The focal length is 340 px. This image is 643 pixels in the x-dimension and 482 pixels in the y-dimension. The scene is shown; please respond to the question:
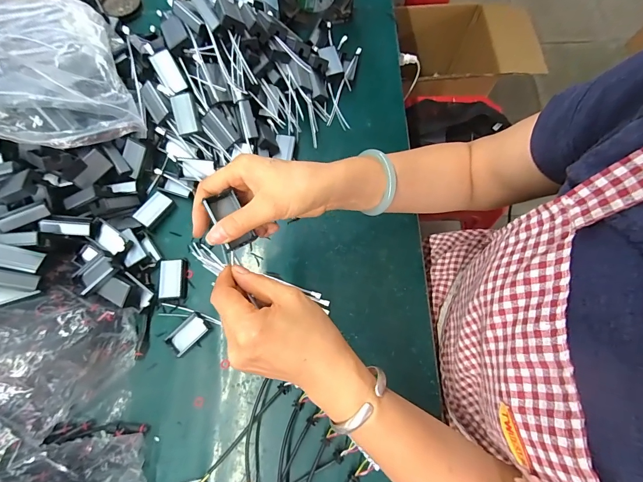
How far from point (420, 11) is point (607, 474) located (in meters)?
1.247

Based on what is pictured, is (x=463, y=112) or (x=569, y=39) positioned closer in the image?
(x=463, y=112)

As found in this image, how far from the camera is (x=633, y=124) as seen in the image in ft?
0.686

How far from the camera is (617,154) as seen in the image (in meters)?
0.214

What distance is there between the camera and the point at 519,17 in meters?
1.098

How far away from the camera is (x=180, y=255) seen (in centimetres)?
46.1

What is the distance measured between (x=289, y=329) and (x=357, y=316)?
0.205 metres

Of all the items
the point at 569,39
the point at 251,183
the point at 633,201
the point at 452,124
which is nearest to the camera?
the point at 633,201

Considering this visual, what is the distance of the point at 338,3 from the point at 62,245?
0.544 m

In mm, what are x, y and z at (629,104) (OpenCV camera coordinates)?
(203, -90, 222)

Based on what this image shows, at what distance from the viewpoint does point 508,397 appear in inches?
9.53

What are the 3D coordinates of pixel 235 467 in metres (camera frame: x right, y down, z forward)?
(-0.099, 0.261, 0.386)

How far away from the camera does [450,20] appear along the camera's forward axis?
1091 mm

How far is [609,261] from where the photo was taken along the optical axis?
0.688 feet

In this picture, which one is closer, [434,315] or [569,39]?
[434,315]

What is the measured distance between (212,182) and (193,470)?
33.2 centimetres

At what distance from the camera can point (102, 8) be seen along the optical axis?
55.8 centimetres

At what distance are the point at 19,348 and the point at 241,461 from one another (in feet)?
0.871

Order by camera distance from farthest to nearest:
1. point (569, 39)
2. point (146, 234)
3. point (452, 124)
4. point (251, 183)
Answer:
point (569, 39) > point (452, 124) > point (146, 234) > point (251, 183)

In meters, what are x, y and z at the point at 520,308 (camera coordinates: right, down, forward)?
(0.147, 0.050, 0.249)

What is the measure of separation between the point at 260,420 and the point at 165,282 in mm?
210

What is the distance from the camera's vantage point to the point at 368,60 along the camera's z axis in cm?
55.1

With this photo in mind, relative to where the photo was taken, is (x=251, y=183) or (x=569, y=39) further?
(x=569, y=39)
